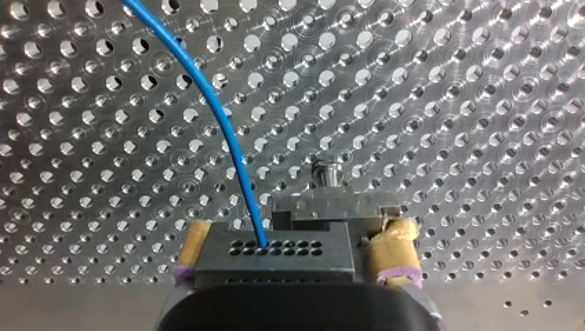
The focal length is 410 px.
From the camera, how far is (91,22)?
220 millimetres

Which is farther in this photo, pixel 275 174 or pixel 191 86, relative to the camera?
pixel 275 174

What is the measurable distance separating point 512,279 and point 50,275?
341mm

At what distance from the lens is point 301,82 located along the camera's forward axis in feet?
0.763

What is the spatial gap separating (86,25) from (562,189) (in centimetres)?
29.4

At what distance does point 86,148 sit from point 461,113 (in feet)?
0.741

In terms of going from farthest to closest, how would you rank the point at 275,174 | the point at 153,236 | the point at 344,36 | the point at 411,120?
the point at 153,236 > the point at 275,174 > the point at 411,120 > the point at 344,36

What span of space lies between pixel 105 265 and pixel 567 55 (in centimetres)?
32.4

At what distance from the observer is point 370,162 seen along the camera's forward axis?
257mm

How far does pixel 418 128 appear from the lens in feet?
0.801

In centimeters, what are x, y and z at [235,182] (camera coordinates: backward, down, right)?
(-26.7, 0.4, -3.8)

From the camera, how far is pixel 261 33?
0.220m

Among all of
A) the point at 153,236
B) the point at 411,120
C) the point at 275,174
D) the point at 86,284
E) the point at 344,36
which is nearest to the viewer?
the point at 344,36

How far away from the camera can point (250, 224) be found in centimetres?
28.4

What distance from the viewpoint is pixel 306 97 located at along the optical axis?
0.237 metres

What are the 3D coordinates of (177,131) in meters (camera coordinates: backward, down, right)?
(-0.250, -0.027, -0.070)

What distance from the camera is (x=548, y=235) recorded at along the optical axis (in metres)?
0.280

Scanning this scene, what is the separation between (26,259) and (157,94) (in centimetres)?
17.4

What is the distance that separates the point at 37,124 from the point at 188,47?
0.107m

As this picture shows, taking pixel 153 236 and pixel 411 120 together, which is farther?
pixel 153 236

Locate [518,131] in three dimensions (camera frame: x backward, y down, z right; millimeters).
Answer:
(-243, -26, 130)

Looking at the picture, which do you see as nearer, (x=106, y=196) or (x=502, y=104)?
(x=502, y=104)

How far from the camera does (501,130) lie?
0.243 metres
